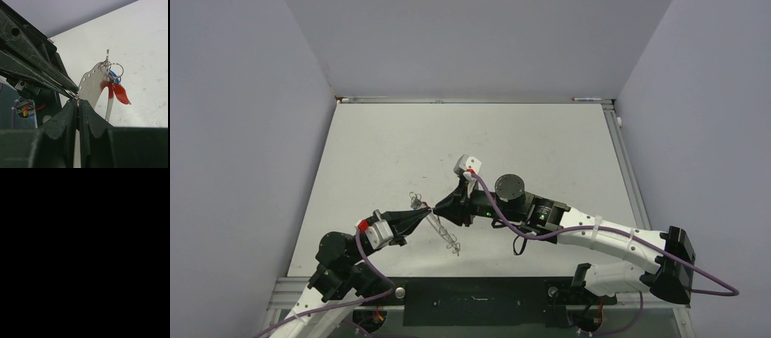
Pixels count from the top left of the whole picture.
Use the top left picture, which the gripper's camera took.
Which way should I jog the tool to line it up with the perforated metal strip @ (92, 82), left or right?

From what I can see, right.

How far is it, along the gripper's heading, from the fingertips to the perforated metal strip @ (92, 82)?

That'd be 1.0 inches.

